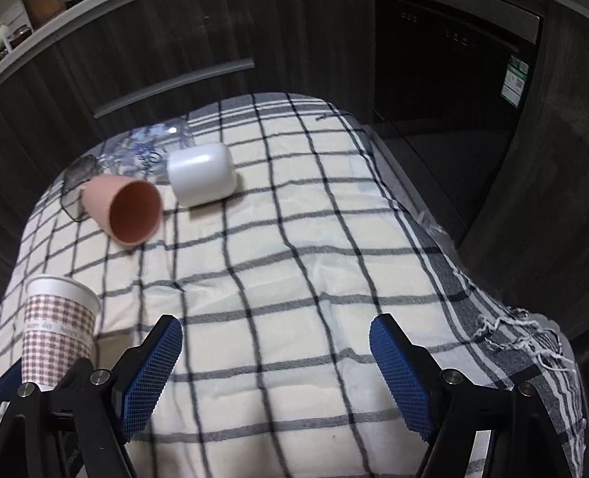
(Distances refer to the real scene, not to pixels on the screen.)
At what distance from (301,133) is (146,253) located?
0.257 m

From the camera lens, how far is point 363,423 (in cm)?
16.9

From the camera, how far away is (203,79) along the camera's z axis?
784 millimetres

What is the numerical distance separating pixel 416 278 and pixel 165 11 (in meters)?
0.900

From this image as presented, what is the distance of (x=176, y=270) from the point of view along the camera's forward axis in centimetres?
27.0

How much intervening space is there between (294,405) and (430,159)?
2.368 ft

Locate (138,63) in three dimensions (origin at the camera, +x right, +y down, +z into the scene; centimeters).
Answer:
(-47.8, -55.4, 67.6)

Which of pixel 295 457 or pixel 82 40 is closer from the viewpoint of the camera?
pixel 295 457

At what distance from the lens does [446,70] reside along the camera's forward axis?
0.487 meters

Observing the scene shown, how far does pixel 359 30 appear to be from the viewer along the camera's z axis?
729 mm

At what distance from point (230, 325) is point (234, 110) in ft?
1.214

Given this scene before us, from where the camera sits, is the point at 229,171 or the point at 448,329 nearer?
the point at 448,329

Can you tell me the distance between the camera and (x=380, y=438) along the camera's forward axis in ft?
0.515

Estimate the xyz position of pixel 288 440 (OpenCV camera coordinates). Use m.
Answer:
(-0.002, 0.145, 0.170)

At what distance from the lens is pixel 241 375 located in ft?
0.667

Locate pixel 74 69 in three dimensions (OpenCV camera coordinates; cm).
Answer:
(-69.8, -55.9, 59.6)

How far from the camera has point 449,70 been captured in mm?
474

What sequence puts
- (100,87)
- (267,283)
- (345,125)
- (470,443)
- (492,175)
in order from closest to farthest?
1. (470,443)
2. (267,283)
3. (345,125)
4. (492,175)
5. (100,87)

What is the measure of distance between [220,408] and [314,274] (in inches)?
5.46

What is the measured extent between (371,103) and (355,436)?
1056 mm

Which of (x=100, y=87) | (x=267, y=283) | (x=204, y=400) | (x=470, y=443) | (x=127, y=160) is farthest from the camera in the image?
(x=100, y=87)

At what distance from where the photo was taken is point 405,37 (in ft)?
1.878

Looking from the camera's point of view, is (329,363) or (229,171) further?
(229,171)
